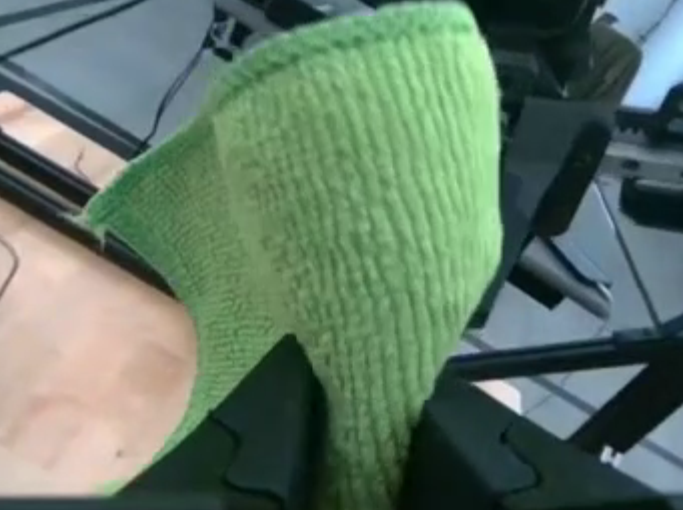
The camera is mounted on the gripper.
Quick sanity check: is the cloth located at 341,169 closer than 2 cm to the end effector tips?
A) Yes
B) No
B

